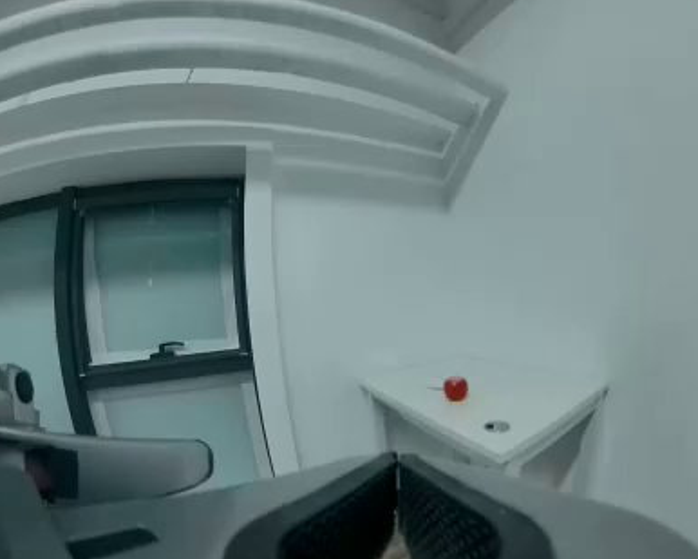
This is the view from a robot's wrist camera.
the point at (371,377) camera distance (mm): 1157
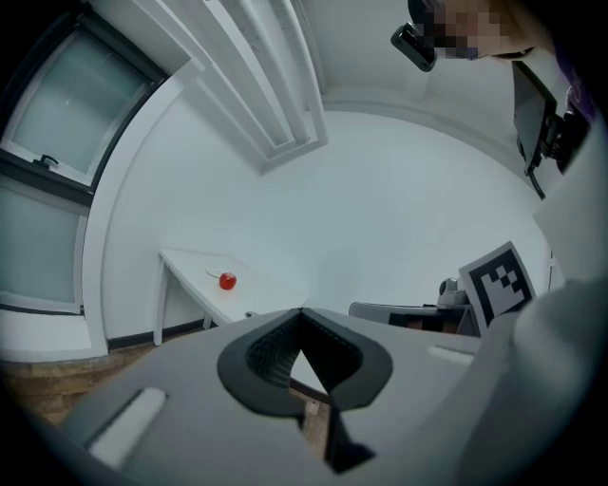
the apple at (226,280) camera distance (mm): 605
